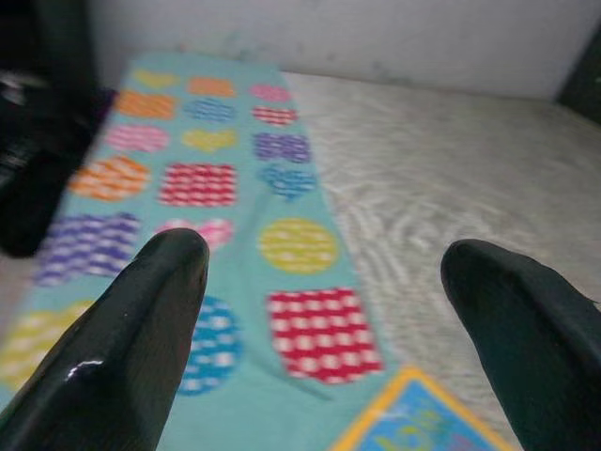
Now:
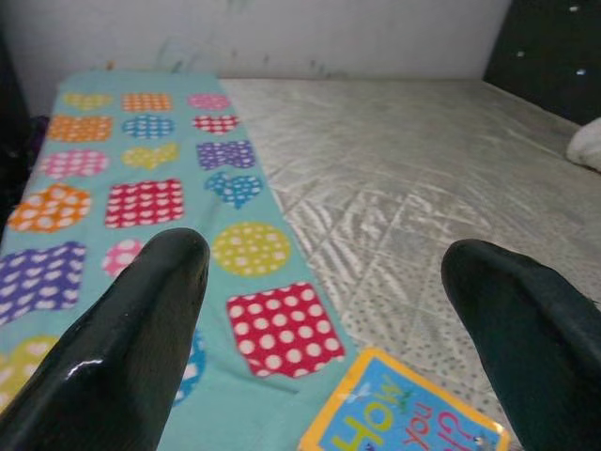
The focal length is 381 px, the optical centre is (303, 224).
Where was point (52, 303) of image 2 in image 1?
[104, 270]
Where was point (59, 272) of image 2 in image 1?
[113, 242]
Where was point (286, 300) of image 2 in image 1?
[327, 303]
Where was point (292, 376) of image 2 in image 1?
[326, 382]
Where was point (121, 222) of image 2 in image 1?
[175, 200]
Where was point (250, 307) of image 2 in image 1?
[290, 305]
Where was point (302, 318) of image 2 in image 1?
[342, 324]
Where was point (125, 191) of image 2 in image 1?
[181, 170]
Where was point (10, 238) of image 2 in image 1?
[70, 200]
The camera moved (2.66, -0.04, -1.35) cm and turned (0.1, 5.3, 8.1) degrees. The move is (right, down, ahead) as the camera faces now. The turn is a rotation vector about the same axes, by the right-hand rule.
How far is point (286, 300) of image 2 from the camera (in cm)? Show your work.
Match in image 1: (327, 303)
Lens distortion: small
With the camera's turn undone = (327, 303) rotated by (-0.1, -5.3, -8.1) degrees = (303, 302)
Parallax in x = 303 - 286 = 17 px
Pixels from centre = 303 - 303 = 0 px
Depth = (focal length * move right - pixels from centre * move ahead) / parallax = (381 * 2.66 - 0 * (-1.35)) / 17 = (1013.46 - 0) / 17 = 1013.46 / 17 = 59.6 cm
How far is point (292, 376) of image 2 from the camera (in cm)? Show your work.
Match in image 1: (326, 382)
Lens distortion: small
With the camera's turn undone = (326, 382) rotated by (-0.1, -5.3, -8.1) degrees = (313, 380)
Parallax in x = 313 - 292 = 21 px
Pixels from centre = 313 - 303 = 10 px
Depth = (focal length * move right - pixels from centre * move ahead) / parallax = (381 * 2.66 - 10 * (-1.35)) / 21 = (1013.46 - (-13.5)) / 21 = 1026.96 / 21 = 48.9 cm
